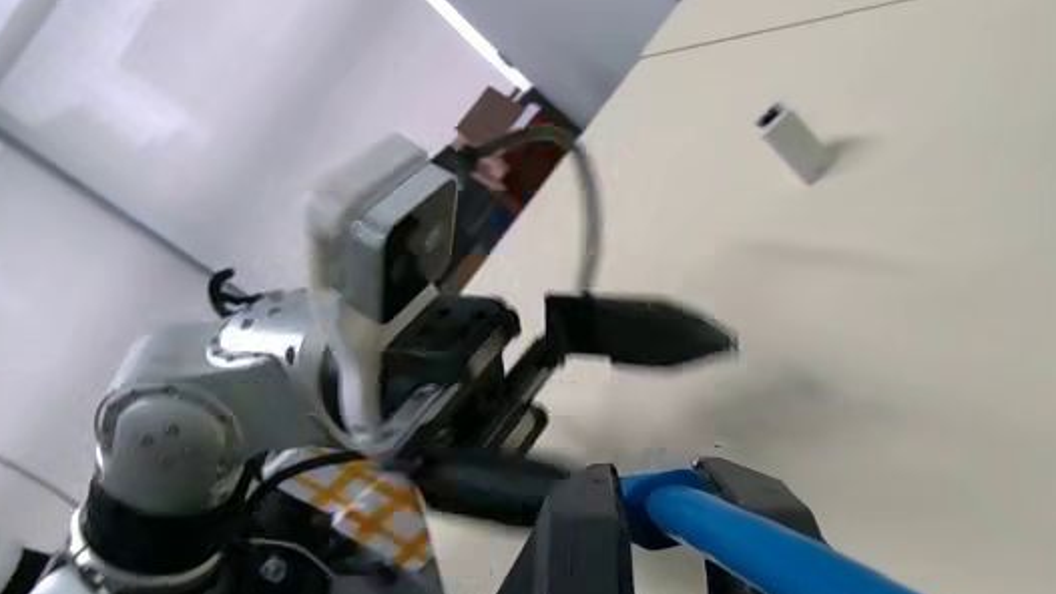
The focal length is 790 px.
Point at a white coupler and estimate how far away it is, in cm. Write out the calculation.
Location: (796, 141)
Opposite edges: (766, 112), (824, 171)
Size in the image = √((824 − 766)² + (171 − 112)²) = 83 px
Actual size ≈ 4.1 cm
Distance from the camera = focal length × actual size / size in the image = 790 × 4.1 / 83 = 39.0 cm
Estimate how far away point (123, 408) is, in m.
0.294
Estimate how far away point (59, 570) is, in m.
0.347
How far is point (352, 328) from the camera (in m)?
0.244
